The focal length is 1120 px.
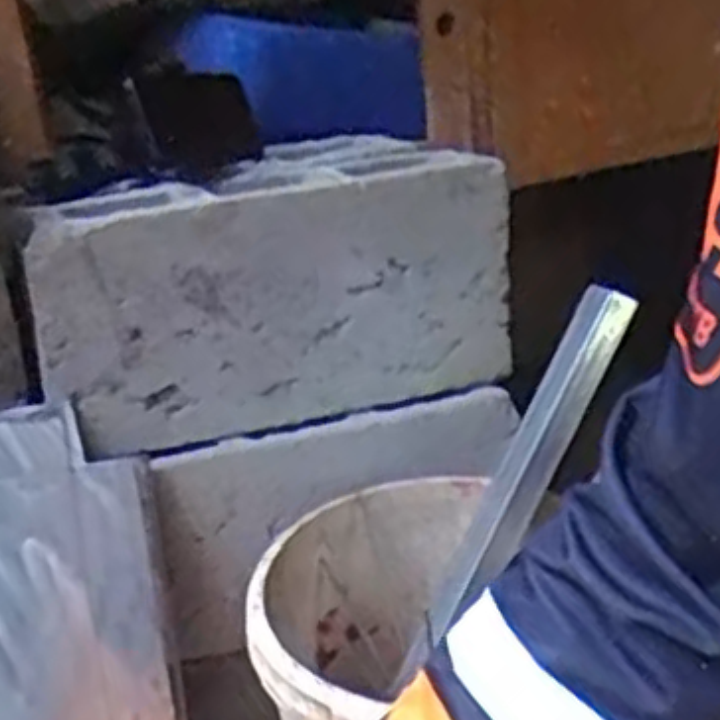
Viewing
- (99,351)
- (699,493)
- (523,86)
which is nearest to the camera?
(699,493)

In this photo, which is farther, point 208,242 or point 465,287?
point 465,287

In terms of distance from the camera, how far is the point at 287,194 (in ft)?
2.898

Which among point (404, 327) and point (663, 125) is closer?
point (404, 327)

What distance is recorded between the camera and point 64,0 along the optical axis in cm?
109.2

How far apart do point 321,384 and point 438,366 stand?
0.106 metres

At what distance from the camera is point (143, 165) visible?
3.133 ft

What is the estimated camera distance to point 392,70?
1182mm

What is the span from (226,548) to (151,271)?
0.247 m

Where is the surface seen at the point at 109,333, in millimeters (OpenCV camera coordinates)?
(-192, -20, 855)

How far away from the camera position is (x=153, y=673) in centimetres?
86.3

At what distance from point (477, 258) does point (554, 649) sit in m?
0.580

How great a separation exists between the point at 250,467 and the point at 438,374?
183mm

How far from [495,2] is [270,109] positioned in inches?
10.22

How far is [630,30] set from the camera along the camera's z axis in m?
1.247

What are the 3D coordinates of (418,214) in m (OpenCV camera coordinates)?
(0.047, -0.118, 0.923)

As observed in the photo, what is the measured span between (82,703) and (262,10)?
2.180 ft

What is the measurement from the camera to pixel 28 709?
873mm

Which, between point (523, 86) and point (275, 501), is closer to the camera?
point (275, 501)

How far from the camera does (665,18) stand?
1.256 m

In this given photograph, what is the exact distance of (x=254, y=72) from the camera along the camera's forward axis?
107.9cm

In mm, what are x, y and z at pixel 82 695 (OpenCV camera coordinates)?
(-220, 265, 868)

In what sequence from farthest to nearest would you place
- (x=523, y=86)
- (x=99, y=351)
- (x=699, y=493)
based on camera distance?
(x=523, y=86), (x=99, y=351), (x=699, y=493)
